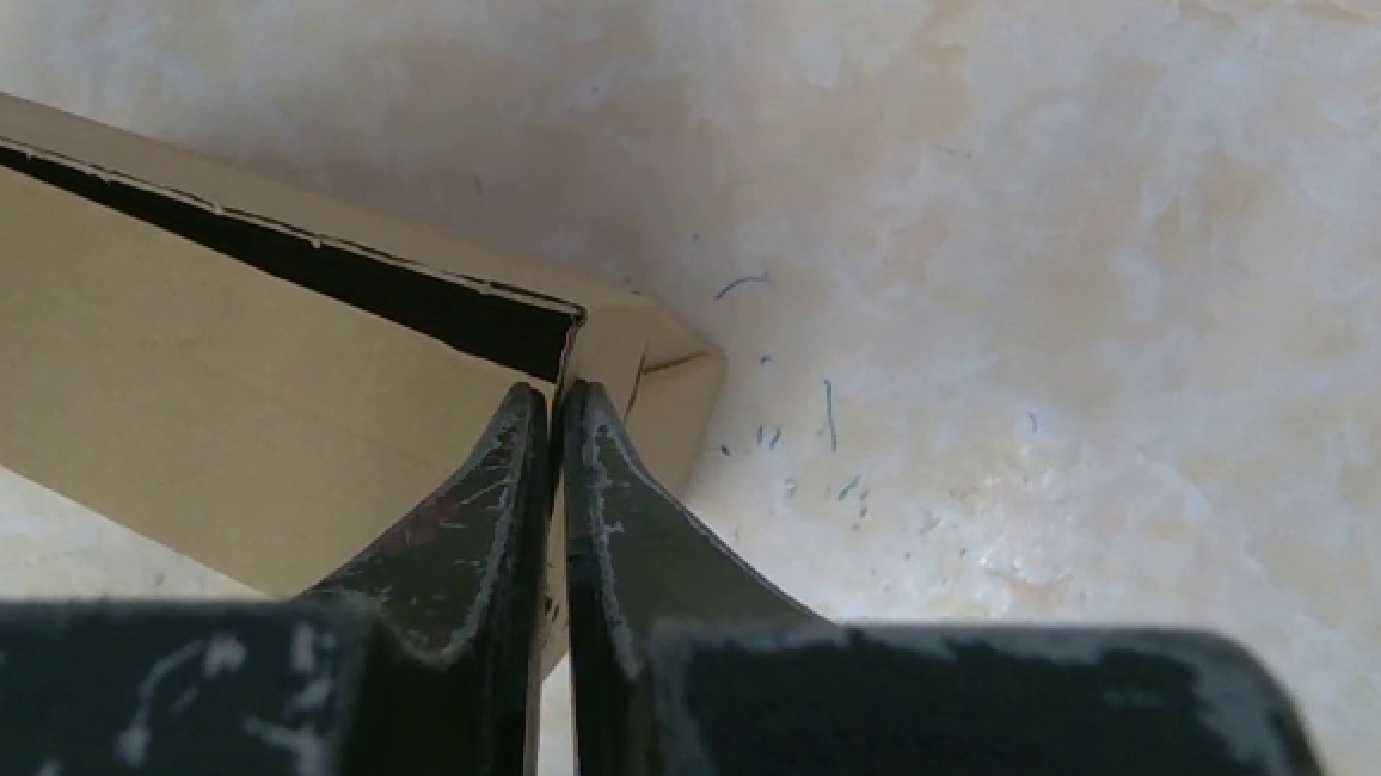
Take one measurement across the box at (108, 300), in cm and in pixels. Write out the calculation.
Real size ≈ 7.6 cm
Edges: (50, 488), (158, 145)
Size in pixels = √((158 − 50)² + (488 − 145)²) = 360 px
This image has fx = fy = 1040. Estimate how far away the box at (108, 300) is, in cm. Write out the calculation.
Depth = focal length × real size ÷ size in pixels = 1040 × 7.6 ÷ 360 = 22.0 cm
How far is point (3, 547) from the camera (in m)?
0.43
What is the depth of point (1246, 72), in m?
0.34
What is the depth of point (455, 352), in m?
0.19
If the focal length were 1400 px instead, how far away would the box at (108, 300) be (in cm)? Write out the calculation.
Depth = focal length × real size ÷ size in pixels = 1400 × 7.6 ÷ 360 = 29.6 cm
